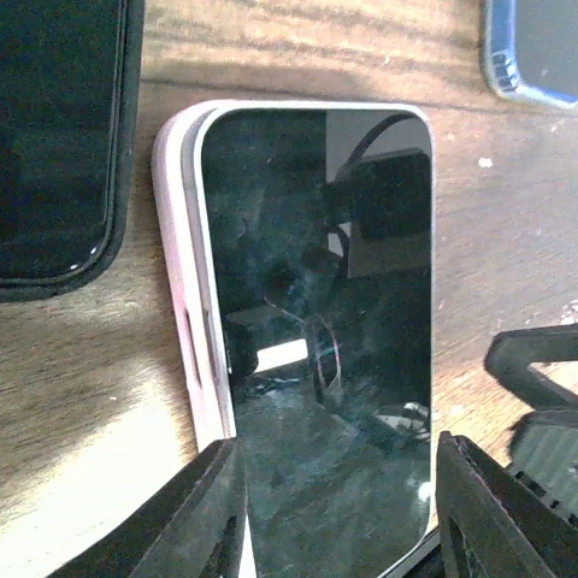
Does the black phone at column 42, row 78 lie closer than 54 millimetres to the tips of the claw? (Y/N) N
